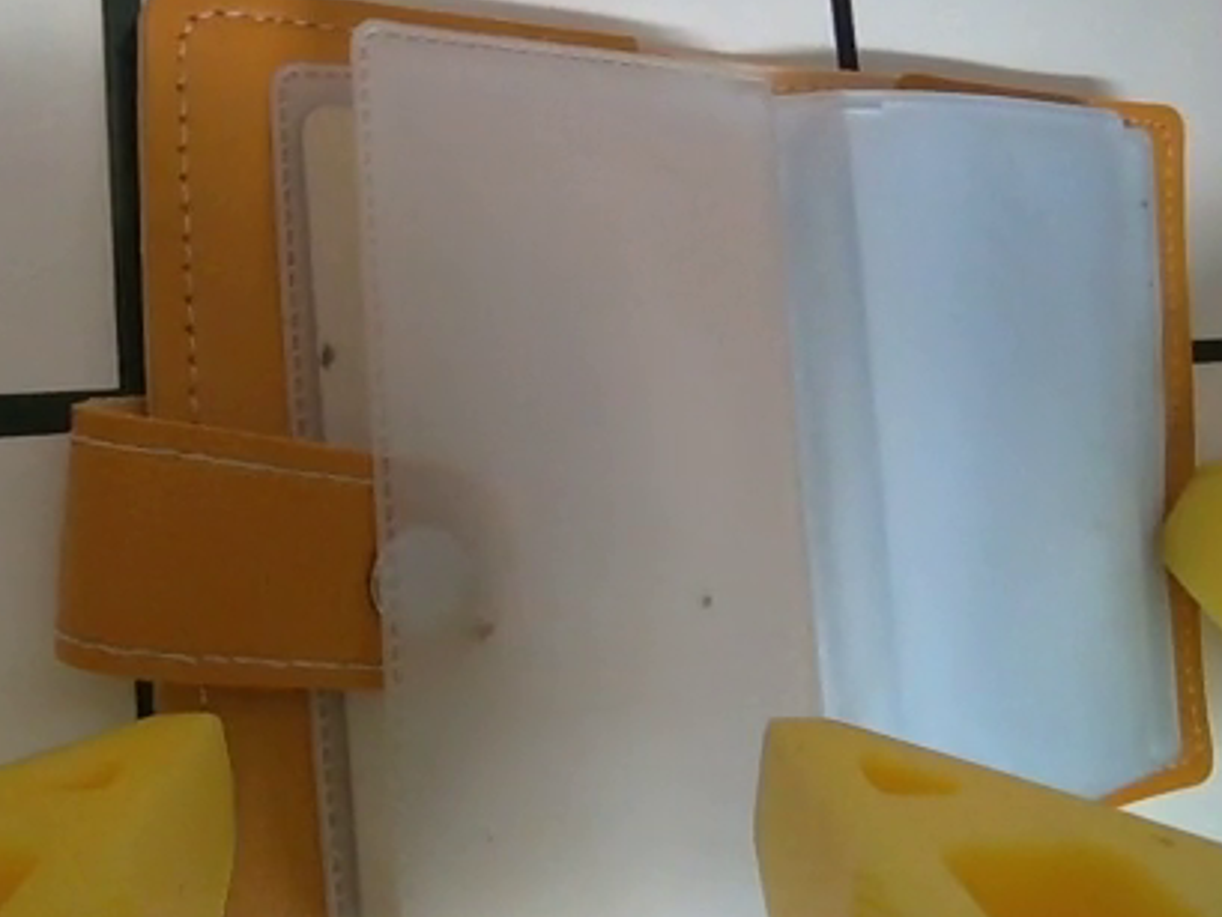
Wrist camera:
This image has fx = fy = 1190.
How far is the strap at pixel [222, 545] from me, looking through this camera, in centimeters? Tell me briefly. Approximately 10.2cm.
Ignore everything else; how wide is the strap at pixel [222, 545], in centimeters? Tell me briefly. Something like 2.7cm.
